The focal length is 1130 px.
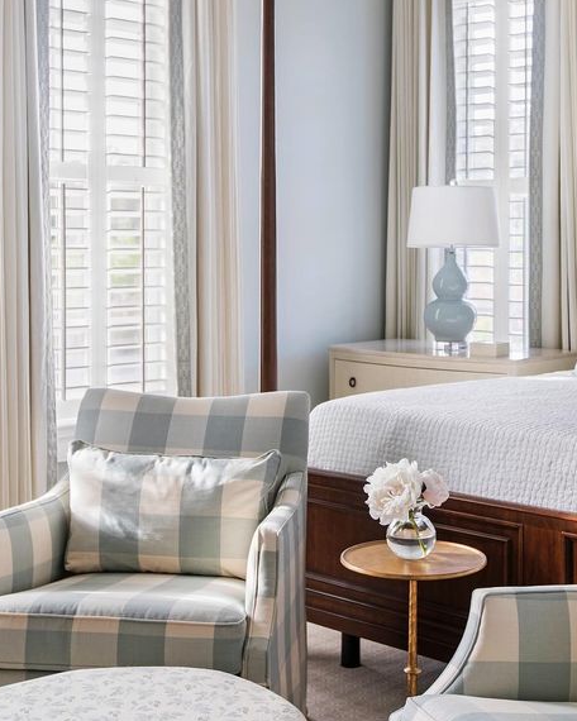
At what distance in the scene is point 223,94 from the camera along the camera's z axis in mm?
4273

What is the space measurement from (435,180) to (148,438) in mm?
2527

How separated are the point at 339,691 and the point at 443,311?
6.47ft

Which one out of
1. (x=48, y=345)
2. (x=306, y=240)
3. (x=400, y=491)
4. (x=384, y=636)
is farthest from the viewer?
(x=306, y=240)

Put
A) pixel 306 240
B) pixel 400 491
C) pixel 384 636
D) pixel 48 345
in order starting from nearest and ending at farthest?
pixel 400 491 < pixel 384 636 < pixel 48 345 < pixel 306 240

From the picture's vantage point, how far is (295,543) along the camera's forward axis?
251cm

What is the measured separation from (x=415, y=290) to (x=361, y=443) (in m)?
2.18

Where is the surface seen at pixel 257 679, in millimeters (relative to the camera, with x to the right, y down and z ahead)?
(-59, 619, 2231)

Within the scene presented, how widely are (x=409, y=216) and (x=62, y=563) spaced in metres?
2.82

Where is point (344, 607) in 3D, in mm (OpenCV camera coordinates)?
(150, 654, 3023)

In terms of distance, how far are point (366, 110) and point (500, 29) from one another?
2.28 ft

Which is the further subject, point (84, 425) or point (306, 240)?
point (306, 240)

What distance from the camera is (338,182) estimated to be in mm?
4937

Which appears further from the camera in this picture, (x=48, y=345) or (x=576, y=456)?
(x=48, y=345)

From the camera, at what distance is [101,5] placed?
4.00 metres

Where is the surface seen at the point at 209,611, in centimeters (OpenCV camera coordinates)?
(-15, 49, 225)

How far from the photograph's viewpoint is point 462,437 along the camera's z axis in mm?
2764

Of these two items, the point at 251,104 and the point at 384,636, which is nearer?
the point at 384,636

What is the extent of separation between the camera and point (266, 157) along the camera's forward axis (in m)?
3.61

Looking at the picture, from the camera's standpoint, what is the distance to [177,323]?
167 inches

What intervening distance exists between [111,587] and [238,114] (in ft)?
8.06

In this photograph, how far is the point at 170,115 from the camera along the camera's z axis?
417cm

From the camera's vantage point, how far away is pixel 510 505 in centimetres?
262
